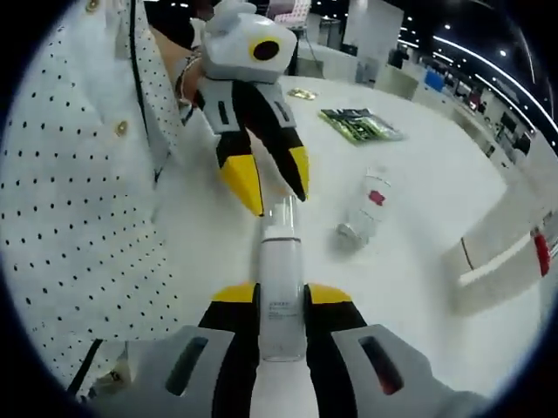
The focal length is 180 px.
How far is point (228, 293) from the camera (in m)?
0.091
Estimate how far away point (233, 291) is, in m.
0.094
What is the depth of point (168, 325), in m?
0.104
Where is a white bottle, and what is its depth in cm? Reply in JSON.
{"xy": [282, 285], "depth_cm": 10.8}
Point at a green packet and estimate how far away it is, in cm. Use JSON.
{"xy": [359, 125], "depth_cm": 29.5}
